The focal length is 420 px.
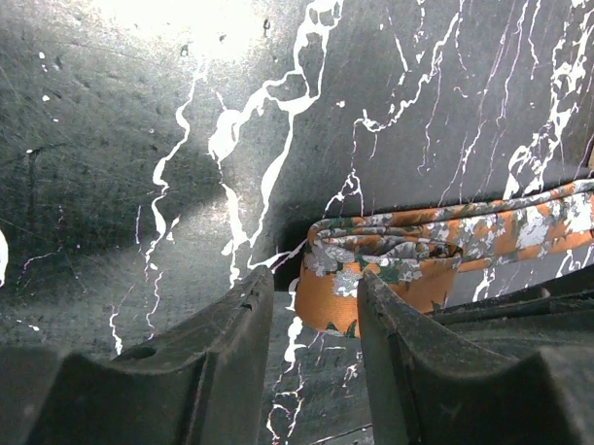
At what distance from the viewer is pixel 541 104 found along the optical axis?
277mm

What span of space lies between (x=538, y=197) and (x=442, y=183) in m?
0.11

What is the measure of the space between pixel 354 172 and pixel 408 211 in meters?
0.05

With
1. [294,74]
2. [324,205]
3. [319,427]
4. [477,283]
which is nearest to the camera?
[294,74]

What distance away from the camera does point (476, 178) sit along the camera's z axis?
26.7cm

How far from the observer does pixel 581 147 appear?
0.33 m

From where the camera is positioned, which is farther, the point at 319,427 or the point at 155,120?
the point at 319,427

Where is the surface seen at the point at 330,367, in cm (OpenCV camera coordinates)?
(2.0, 8.8, 25.2)

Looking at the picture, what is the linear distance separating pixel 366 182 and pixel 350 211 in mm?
17

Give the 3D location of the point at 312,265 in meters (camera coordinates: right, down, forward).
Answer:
(0.007, 0.019, 0.183)

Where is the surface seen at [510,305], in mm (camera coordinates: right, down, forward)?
(82, 32, 155)

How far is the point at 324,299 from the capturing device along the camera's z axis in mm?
182

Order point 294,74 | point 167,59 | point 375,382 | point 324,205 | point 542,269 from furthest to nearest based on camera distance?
point 542,269 → point 324,205 → point 294,74 → point 167,59 → point 375,382

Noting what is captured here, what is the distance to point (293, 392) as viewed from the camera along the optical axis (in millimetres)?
242

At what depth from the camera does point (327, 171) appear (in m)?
0.20

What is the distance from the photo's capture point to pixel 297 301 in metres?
0.20

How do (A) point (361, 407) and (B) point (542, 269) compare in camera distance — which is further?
(B) point (542, 269)

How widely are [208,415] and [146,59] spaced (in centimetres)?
12.3

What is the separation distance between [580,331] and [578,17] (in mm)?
239

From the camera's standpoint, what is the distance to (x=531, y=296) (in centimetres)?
15.5

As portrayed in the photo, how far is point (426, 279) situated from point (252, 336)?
0.11 metres

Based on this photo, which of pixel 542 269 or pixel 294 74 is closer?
pixel 294 74

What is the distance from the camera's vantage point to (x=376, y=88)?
0.20 meters
